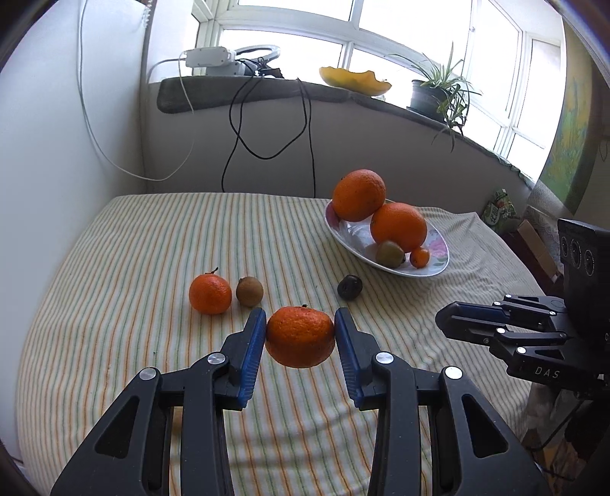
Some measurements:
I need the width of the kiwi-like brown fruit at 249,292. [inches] 1.0 inches
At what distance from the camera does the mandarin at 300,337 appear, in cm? 10.8 centimetres
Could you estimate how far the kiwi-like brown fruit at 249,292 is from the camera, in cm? 19.8 centimetres
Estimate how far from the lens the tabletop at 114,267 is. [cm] 20.2 centimetres
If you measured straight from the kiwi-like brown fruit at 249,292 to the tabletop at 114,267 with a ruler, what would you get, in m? 0.164 metres
